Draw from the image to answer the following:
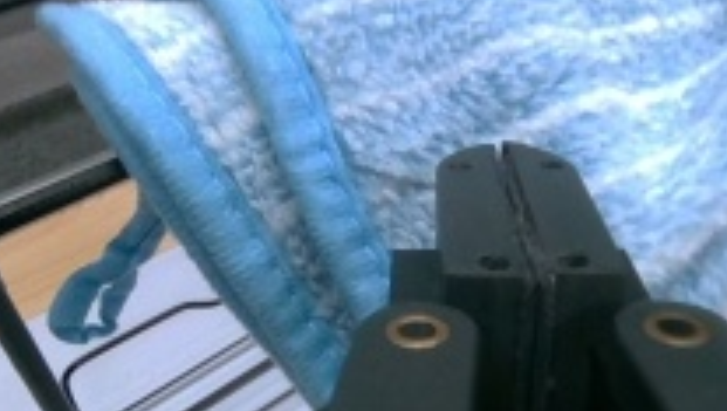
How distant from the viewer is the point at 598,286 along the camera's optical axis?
7.4 centimetres

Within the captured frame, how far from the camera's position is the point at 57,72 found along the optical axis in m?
1.472

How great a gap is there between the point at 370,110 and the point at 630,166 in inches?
1.51

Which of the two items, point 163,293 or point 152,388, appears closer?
point 152,388

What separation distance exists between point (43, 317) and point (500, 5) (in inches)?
13.91

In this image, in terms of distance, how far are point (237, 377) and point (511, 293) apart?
32.4cm

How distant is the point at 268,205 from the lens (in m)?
0.095

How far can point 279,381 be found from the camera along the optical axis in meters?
0.380

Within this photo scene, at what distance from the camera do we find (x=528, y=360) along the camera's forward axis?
79 millimetres

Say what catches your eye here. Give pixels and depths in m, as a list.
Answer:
- towel [549, 8]: 0.117 m

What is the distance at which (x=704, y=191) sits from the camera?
0.349 ft

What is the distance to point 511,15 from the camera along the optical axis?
11.3 centimetres

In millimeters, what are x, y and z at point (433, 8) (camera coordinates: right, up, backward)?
(10, 28, -108)

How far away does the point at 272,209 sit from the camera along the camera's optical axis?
0.314 ft

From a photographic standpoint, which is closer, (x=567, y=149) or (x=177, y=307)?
(x=567, y=149)

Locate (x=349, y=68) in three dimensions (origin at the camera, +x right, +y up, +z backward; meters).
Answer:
(-0.002, 0.018, -0.101)

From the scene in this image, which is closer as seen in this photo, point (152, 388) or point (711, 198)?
point (711, 198)

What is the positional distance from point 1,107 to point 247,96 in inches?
57.43
